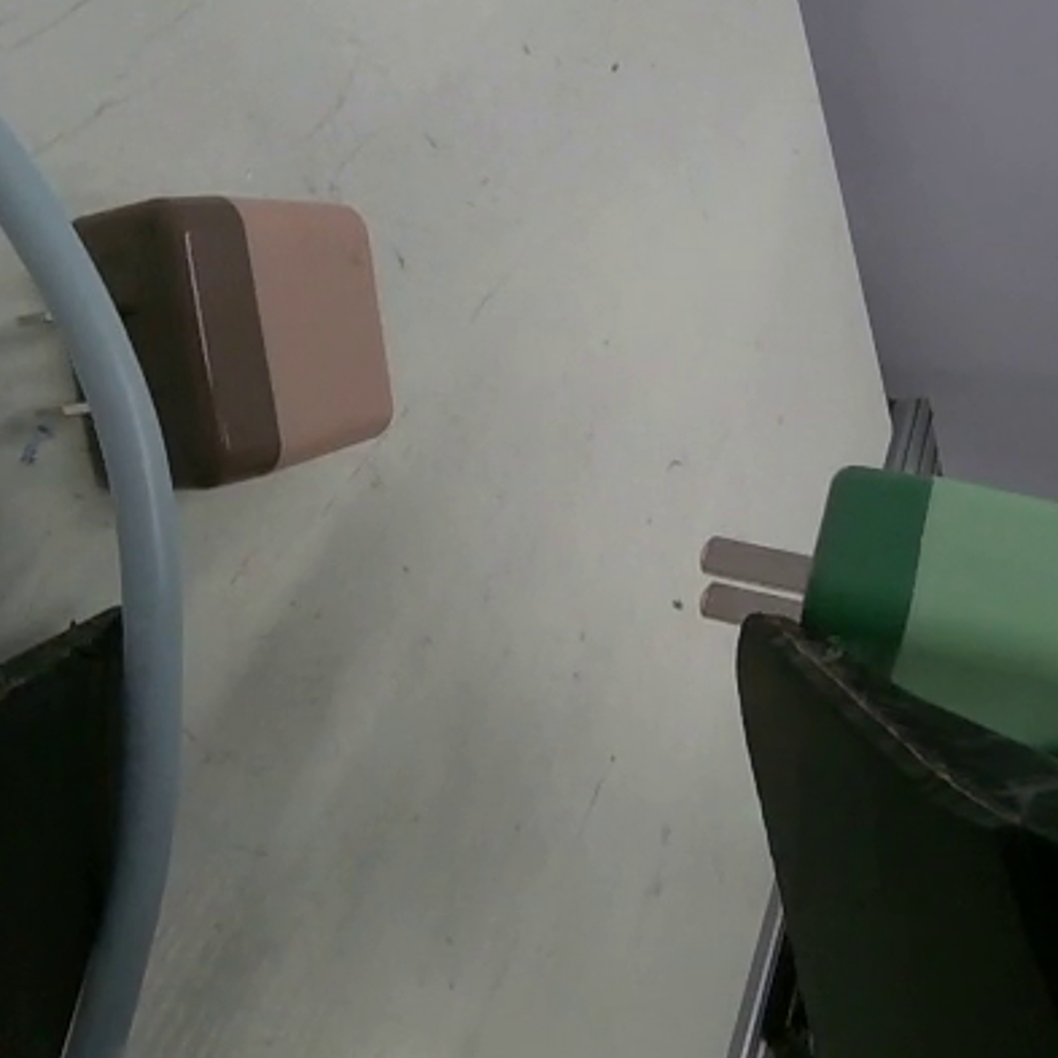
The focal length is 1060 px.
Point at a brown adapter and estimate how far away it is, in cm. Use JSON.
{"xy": [243, 297], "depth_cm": 15.0}
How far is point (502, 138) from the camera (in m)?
0.256
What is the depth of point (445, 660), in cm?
23.8
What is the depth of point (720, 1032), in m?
0.379
